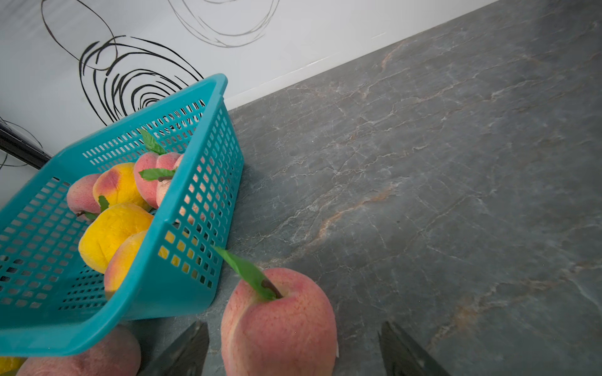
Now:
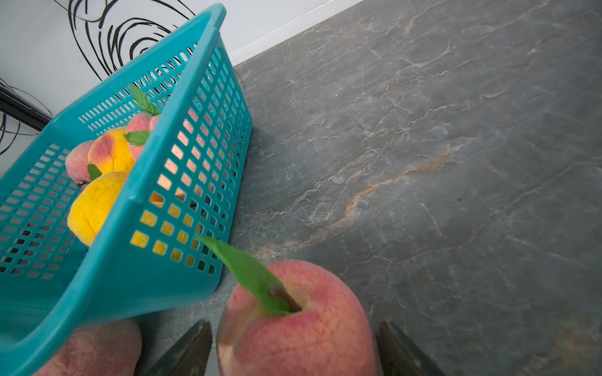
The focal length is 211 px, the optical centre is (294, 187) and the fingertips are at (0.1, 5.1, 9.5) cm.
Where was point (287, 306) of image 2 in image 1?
[274, 295]
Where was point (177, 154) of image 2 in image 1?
[190, 188]
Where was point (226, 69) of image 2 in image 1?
[225, 121]
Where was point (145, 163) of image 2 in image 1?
[173, 195]
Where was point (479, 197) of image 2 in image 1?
[410, 220]
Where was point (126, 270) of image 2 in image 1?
[154, 275]
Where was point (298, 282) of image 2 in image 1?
[282, 281]
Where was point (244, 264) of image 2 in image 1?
[245, 267]
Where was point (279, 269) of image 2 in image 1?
[268, 273]
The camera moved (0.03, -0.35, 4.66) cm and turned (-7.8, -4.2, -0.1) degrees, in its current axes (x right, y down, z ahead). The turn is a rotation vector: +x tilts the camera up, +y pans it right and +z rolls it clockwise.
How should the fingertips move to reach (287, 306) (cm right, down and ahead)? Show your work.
Same point in image 1: (274, 295)
Lens distortion: small
With the camera's turn undone = (274, 295) rotated by (7.8, 4.2, 0.1) degrees = (290, 261)
Parallax in y = 261 - 306 = -45 px
Pixels from centre = 261 - 187 = 74 px
Depth = (focal length · move down - pixels from centre · move ahead) / parallax = (211 · (-0.35) - 74 · 4.66) / (-45) = (-73.85 - 344.84) / (-45) = -418.69 / (-45) = 9.3 cm
Right of the camera ≈ -0.3 cm
Down from the camera ≈ 4.9 cm
Offset = (right, down, depth) - fingertips = (-0.3, 4.9, 9.3) - (0.1, 5.1, 9.5) = (-0.4, -0.2, -0.2) cm
Between the fingers? yes
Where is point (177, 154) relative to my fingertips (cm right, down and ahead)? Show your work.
Same point in image 1: (190, 188)
Lens distortion: small
With the camera's turn undone = (190, 188) rotated by (7.8, 4.2, 0.1) degrees = (208, 159)
Parallax in x = 208 - 177 = 31 px
Pixels from centre = 208 - 294 = -86 px
Depth = (focal length · move right - pixels from centre · move ahead) / parallax = (211 · 0.03 - (-86) · 4.66) / 31 = (6.33 - (-400.76)) / 31 = 407.09 / 31 = 13.1 cm
Right of the camera ≈ -7.3 cm
Down from the camera ≈ -1.9 cm
Offset = (right, down, depth) - fingertips = (-7.3, -1.9, 13.1) - (0.1, 5.1, 9.5) = (-7.4, -7.0, 3.6) cm
Between the fingers? no
